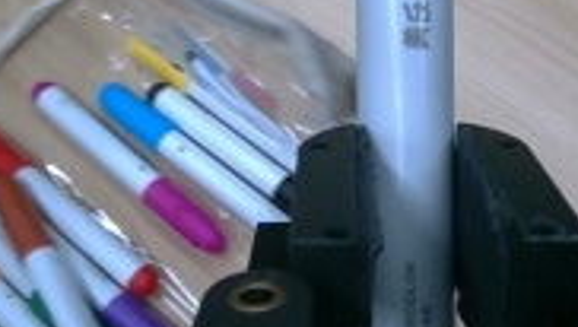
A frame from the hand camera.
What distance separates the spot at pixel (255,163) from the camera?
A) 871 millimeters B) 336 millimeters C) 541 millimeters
B
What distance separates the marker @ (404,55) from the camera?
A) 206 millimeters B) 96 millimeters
B
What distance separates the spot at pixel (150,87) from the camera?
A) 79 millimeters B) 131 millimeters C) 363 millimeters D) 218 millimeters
C
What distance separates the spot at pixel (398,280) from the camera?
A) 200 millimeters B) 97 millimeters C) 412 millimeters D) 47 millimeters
B
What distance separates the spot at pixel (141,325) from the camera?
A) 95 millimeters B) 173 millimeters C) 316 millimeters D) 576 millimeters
C
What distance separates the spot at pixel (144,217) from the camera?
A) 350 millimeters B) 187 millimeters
A
